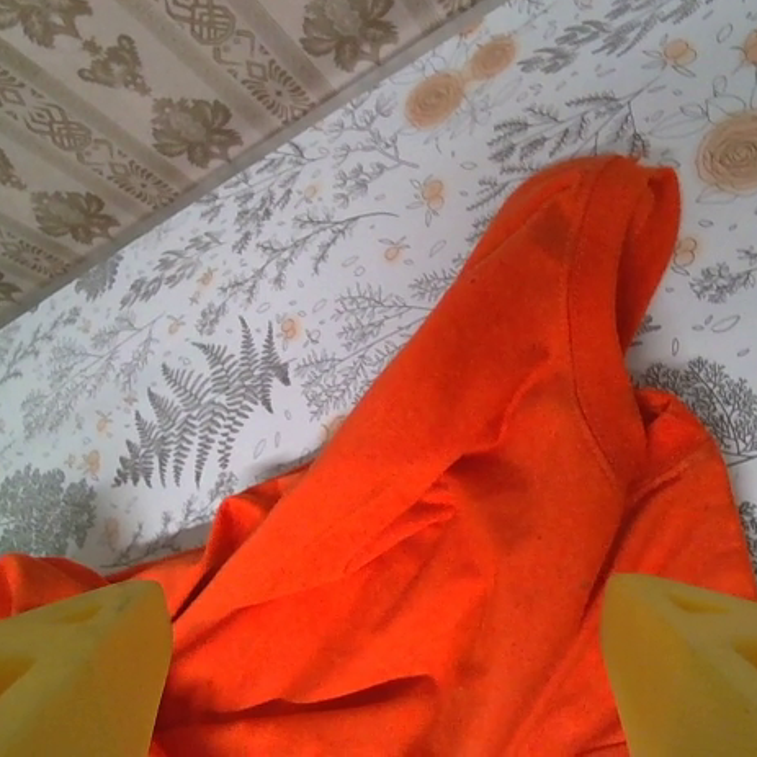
How far do I shift left or right to line up with the orange t-shirt at pixel [504, 579]? -> right 46 mm
How much approach distance remains between the fingertips and the orange t-shirt at pixel [504, 579]? -> 108 mm
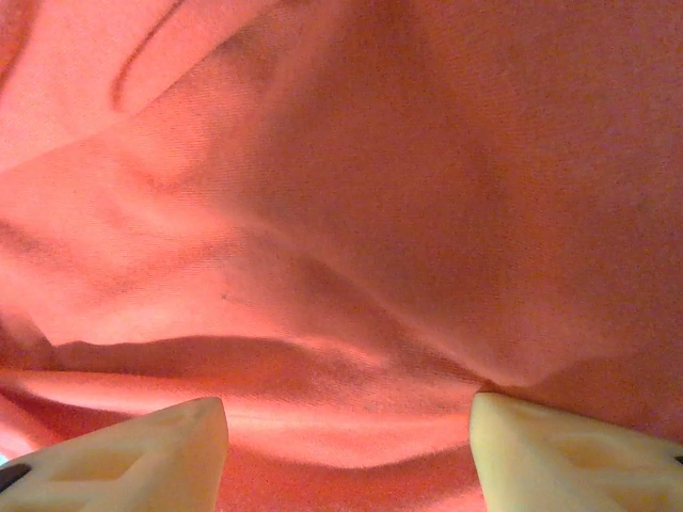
How far do I shift left or right to line up with the creased orange shirt at pixel [374, 192]? -> right 5 mm
How much approach distance remains between the fingertips and the creased orange shirt at pixel [374, 192]? -> 16 mm
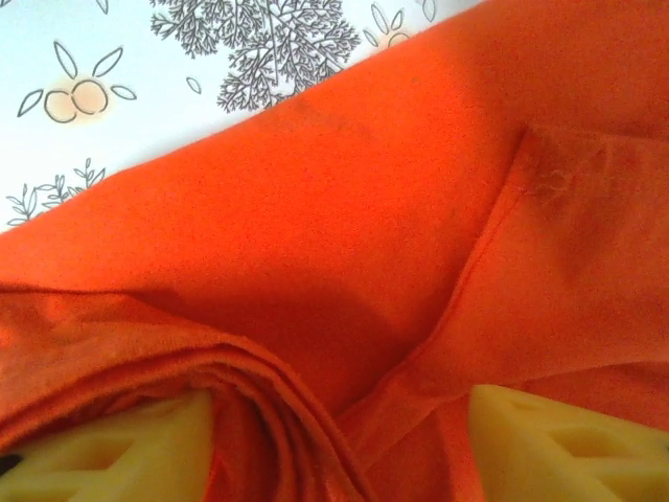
How much approach distance remains between the fingertips and the orange-red t-shirt at pixel [345, 241]? -> 37 mm
